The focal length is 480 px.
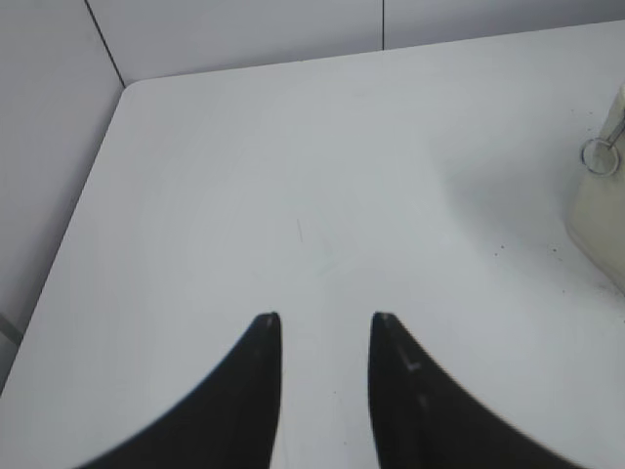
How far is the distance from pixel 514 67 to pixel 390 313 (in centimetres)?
40.9

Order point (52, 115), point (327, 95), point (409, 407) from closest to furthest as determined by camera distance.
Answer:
point (409, 407) < point (52, 115) < point (327, 95)

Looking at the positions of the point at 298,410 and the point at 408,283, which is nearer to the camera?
the point at 298,410

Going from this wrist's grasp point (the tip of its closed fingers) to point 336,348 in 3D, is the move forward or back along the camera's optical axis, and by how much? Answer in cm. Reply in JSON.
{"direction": "forward", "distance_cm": 27.3}

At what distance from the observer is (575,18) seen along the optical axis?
0.73 m

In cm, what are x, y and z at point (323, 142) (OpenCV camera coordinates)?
(1.3, -9.2, 57.8)

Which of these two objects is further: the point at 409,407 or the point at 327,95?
the point at 327,95

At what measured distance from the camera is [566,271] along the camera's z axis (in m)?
0.42

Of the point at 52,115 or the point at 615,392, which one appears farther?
the point at 52,115

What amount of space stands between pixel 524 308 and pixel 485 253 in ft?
0.20

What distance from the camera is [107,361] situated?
0.41 meters

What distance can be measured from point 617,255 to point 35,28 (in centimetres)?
62.0

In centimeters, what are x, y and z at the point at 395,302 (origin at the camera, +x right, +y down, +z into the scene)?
(7.1, 7.2, 41.7)

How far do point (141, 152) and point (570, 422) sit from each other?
528 mm

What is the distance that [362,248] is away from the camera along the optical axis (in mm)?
460

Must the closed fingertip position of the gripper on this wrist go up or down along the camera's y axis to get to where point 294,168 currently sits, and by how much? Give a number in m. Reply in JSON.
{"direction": "up", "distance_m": 0.093}

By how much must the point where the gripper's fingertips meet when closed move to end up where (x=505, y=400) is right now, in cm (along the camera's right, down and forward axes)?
(13.7, 9.6, 23.1)

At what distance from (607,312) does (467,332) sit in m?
0.11

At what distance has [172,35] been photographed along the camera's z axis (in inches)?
27.42

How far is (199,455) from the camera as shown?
0.06 meters

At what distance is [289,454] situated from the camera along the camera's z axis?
0.34 metres

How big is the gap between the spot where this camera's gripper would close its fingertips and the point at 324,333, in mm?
291

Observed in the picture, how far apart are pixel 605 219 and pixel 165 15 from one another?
23.55 inches

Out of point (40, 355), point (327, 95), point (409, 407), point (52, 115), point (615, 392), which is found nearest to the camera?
point (409, 407)

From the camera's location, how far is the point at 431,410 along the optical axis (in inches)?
3.00

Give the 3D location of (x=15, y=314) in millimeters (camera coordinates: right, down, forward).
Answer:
(-288, 92, 470)

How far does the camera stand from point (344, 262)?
452mm
